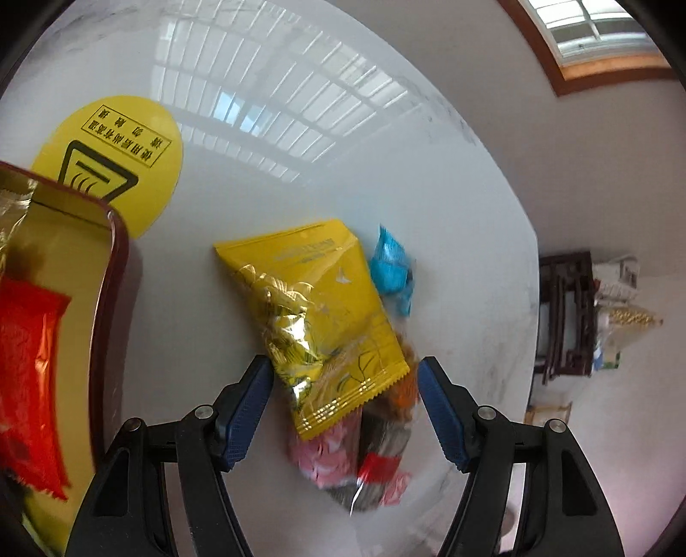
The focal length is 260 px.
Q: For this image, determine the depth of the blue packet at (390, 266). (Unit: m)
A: 0.154
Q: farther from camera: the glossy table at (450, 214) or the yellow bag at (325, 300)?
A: glossy table
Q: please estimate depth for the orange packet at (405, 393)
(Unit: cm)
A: 15.4
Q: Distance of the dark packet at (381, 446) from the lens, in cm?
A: 12.5
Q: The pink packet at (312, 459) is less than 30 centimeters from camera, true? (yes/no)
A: yes
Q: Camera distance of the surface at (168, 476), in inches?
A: 3.4
